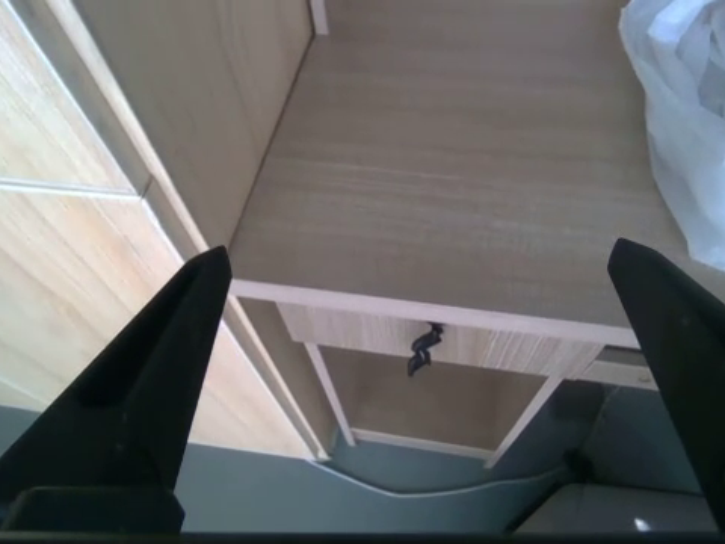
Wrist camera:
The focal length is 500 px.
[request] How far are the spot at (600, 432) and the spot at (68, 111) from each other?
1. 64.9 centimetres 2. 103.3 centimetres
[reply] 2. 103.3 centimetres
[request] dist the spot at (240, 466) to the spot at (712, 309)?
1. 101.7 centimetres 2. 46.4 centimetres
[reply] 1. 101.7 centimetres
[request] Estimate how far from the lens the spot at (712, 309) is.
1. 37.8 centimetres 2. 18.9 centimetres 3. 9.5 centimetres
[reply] 3. 9.5 centimetres
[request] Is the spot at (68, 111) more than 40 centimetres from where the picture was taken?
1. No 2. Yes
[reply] 1. No
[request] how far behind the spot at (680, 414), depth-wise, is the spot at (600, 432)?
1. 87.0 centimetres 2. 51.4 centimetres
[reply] 1. 87.0 centimetres
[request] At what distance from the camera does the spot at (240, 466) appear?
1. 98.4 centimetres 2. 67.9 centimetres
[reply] 1. 98.4 centimetres
